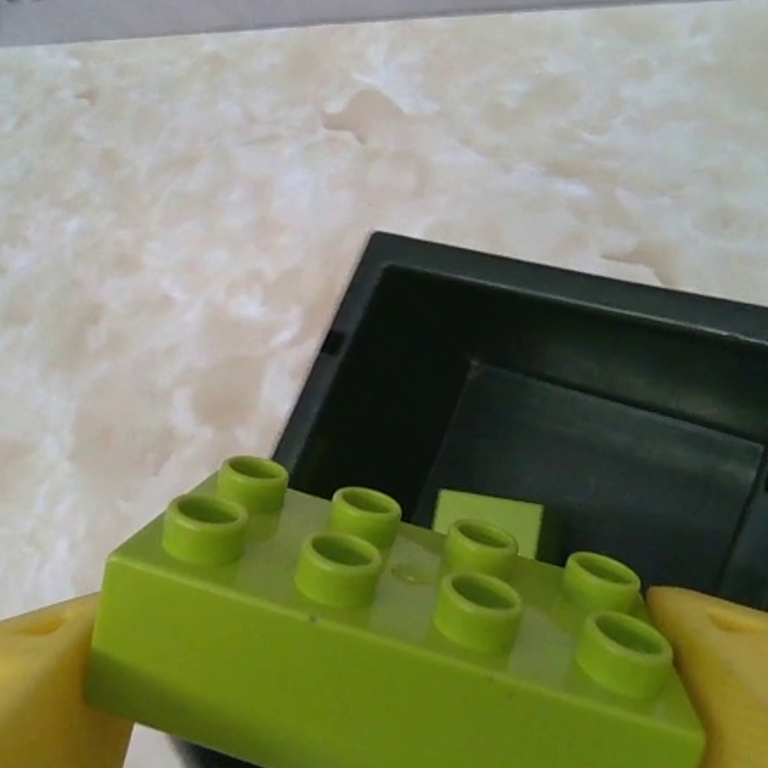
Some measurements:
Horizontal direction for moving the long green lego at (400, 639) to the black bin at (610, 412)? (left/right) right
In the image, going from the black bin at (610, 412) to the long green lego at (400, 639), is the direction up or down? down
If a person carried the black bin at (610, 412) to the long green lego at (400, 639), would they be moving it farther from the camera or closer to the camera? closer
